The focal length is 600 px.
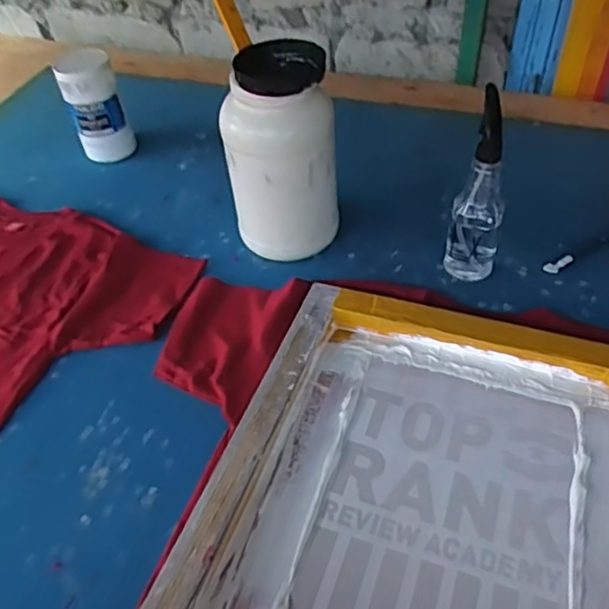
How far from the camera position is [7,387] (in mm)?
760

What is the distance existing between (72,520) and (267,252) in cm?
44.8

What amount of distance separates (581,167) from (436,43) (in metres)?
0.53

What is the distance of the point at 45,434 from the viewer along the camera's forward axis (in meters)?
0.71

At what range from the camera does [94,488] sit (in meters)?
0.66

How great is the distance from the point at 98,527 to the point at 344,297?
401 mm

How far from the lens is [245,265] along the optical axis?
0.89 m

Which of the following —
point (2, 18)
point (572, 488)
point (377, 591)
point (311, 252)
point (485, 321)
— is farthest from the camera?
point (2, 18)

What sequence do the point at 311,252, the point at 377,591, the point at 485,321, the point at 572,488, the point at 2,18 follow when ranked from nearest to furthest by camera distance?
the point at 377,591, the point at 572,488, the point at 485,321, the point at 311,252, the point at 2,18

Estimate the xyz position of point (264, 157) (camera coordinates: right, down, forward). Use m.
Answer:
(-0.051, -0.189, 0.778)

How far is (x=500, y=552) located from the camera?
57.1 cm

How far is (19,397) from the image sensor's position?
29.49 inches

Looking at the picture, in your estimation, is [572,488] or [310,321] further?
[310,321]

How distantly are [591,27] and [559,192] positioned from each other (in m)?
0.44

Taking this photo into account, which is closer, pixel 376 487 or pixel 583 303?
pixel 376 487

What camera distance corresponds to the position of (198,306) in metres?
0.83

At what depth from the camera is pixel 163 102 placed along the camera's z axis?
1320 millimetres

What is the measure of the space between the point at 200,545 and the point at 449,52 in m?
1.21

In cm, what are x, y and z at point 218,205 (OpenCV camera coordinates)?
(-14.4, -16.5, 101.2)

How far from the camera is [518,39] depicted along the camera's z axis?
1304 mm

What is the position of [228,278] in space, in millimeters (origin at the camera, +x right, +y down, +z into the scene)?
(-109, -37, 865)

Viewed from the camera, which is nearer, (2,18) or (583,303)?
(583,303)

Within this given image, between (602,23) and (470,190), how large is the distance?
64.5 centimetres
